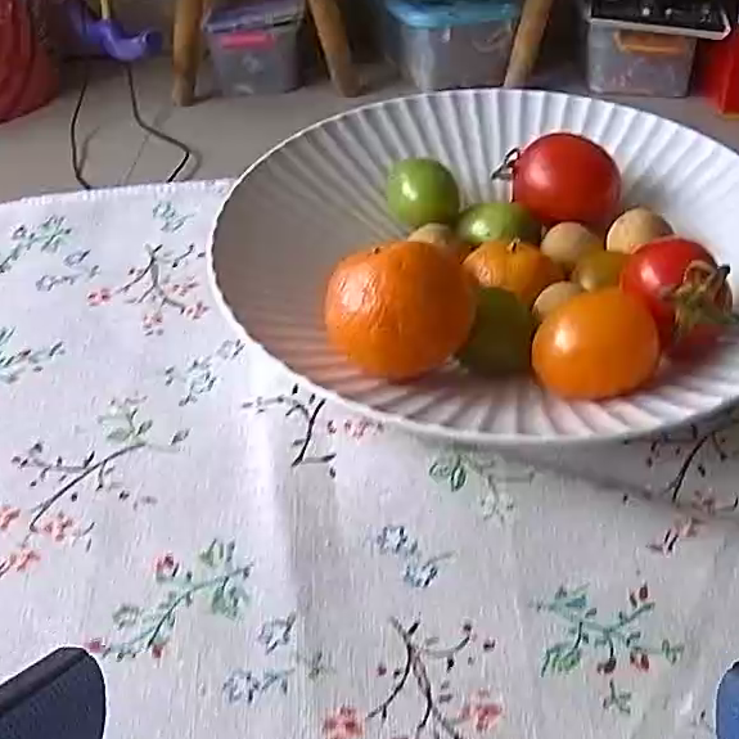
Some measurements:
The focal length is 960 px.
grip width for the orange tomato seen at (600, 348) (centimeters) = 3.6
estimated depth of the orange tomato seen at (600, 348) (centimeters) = 26.4
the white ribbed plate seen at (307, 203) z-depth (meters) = 0.347
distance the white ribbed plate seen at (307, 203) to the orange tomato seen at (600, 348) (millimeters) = 138
